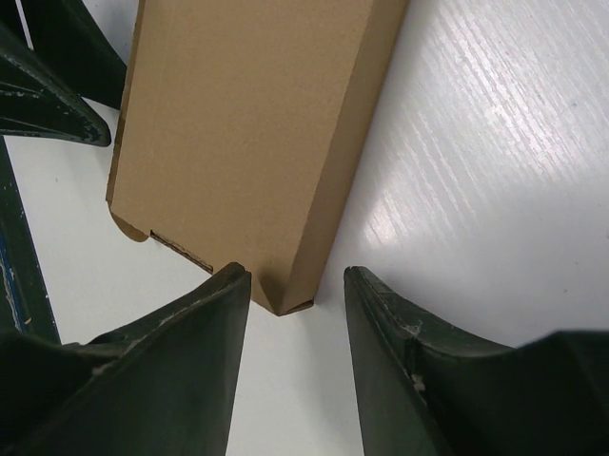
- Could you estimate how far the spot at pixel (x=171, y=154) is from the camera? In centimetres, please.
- 18.8 centimetres
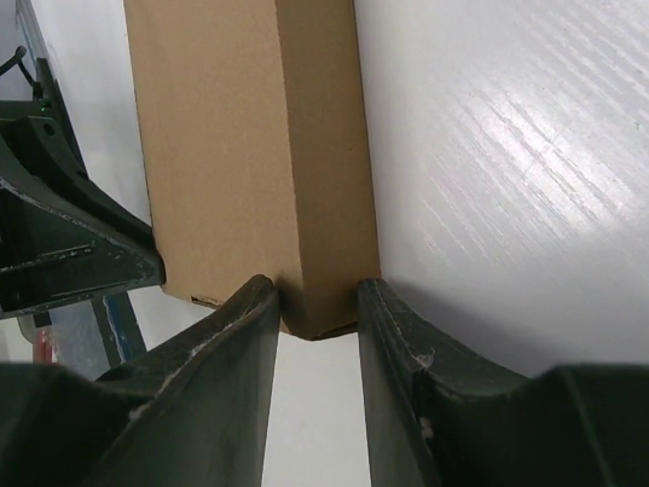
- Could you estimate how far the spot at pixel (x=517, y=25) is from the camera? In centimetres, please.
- 10.8 centimetres
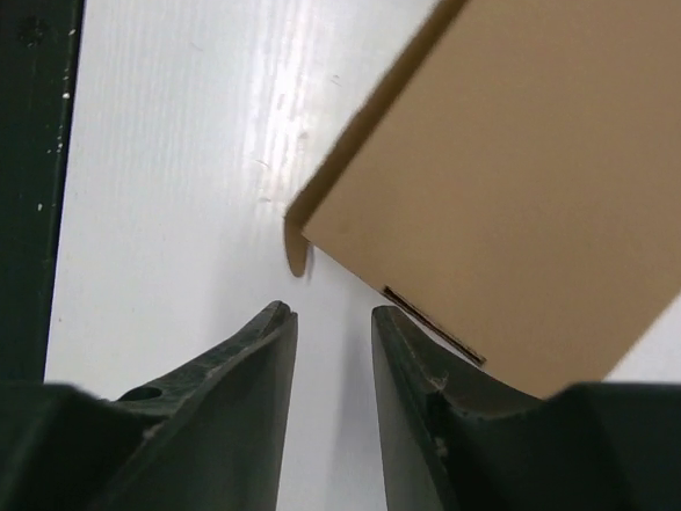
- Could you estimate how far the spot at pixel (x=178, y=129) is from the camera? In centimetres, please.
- 21.8 centimetres
